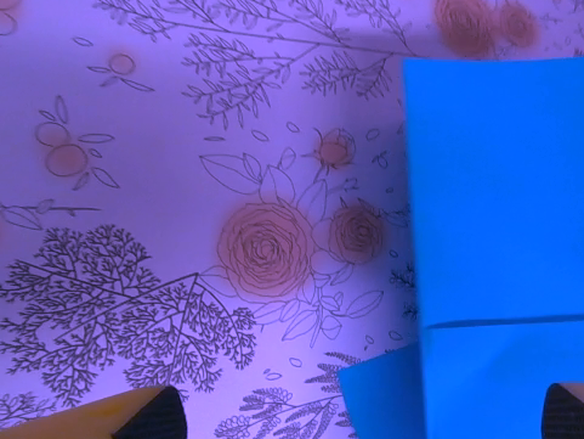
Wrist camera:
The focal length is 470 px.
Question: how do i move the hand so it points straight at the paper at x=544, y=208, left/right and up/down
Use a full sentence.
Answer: The planar move that aligns the end effector with the paper at x=544, y=208 is 6.3 centimetres right and 0.9 centimetres up.

